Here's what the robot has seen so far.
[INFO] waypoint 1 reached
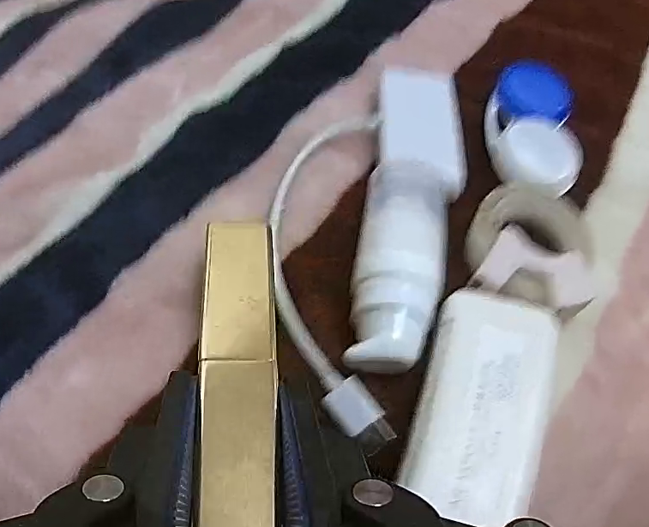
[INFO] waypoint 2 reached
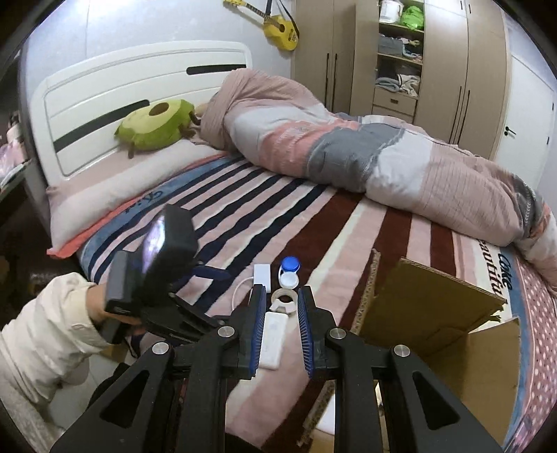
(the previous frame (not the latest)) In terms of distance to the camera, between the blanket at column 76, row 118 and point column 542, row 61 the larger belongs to point column 542, row 61.
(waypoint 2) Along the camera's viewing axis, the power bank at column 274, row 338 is 27.4 cm out.
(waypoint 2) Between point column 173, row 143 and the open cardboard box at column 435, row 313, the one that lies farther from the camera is point column 173, row 143.
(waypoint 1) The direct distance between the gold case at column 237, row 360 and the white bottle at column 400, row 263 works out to 5.3 cm.
